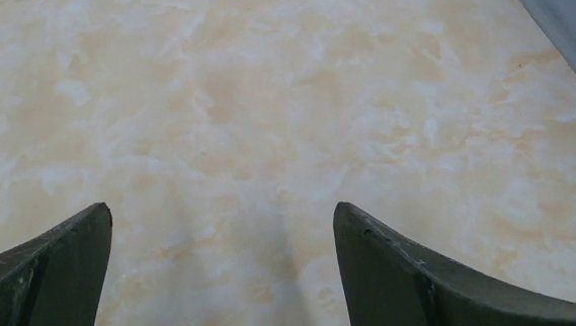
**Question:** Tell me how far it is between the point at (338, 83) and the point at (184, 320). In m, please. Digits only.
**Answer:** 0.158

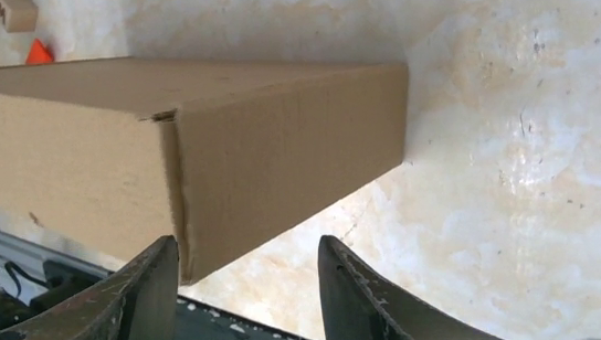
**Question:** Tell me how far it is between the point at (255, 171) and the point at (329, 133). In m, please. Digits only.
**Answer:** 0.055

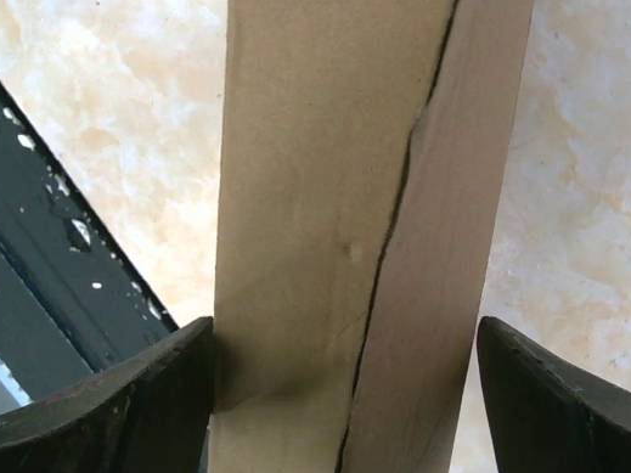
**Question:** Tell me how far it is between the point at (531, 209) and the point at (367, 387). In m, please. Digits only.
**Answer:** 0.205

